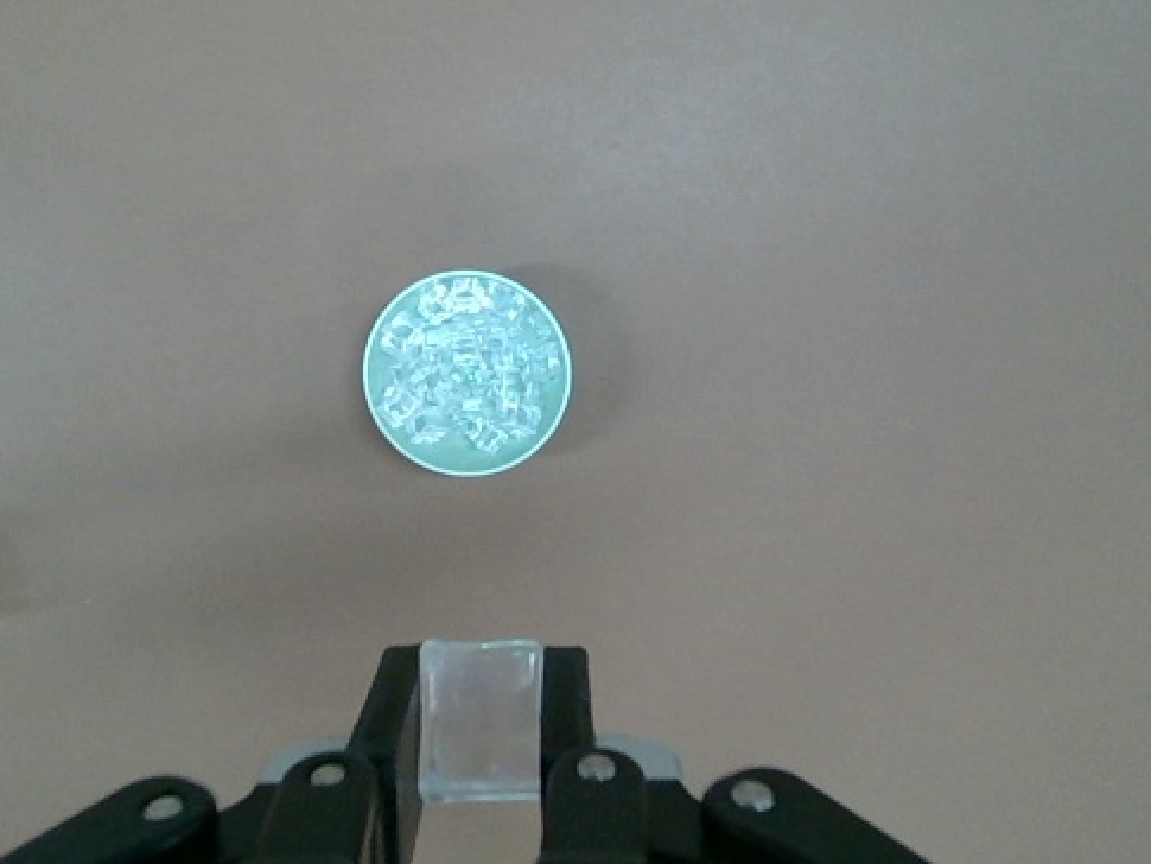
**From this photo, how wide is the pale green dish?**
Looks like 13.6 centimetres.

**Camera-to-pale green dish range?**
About 60.0 centimetres.

